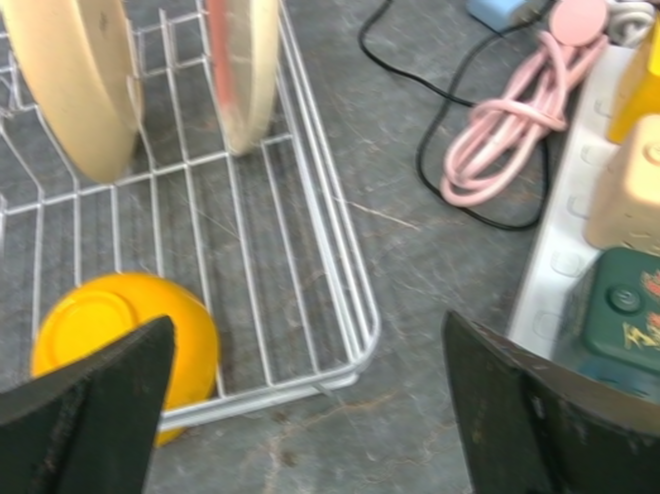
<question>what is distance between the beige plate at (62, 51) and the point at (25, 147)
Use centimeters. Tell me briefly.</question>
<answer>I get 22.9 centimetres.</answer>
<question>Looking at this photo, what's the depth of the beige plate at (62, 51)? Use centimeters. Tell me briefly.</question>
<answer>Approximately 25.5 centimetres.</answer>
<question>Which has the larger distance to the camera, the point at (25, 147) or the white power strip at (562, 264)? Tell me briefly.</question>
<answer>Farther: the point at (25, 147)</answer>
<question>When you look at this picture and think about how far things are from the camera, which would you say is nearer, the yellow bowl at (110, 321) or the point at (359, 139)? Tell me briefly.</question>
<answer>The yellow bowl at (110, 321).</answer>
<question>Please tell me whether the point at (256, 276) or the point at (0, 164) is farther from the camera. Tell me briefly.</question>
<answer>The more distant is the point at (0, 164).</answer>
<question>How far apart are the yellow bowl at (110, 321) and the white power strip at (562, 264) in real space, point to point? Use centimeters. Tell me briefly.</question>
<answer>I get 25.7 centimetres.</answer>
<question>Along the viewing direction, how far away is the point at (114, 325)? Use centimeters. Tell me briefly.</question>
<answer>Depth: 25.6 centimetres.</answer>
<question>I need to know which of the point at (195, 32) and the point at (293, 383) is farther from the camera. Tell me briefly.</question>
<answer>The point at (195, 32) is further away.</answer>
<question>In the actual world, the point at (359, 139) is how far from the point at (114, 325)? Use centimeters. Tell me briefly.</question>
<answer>About 23.3 centimetres apart.</answer>
